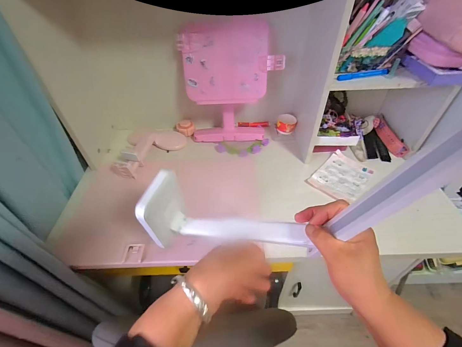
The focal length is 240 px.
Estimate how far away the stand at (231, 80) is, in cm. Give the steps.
Edges: (230, 20), (230, 141)
Real span: about 35.8 cm
Span in pixels = 141 - 20 = 121 px
Distance from the camera = focal length * real span / span in pixels = 240 * 35.8 / 121 = 71.0 cm
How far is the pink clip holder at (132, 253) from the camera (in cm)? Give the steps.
Edges: (123, 262), (145, 244)
Real span: about 6.3 cm
Span in pixels = sqrt((145 - 123)^2 + (262 - 244)^2) = 28 px
Distance from the camera = focal length * real span / span in pixels = 240 * 6.3 / 28 = 54.0 cm
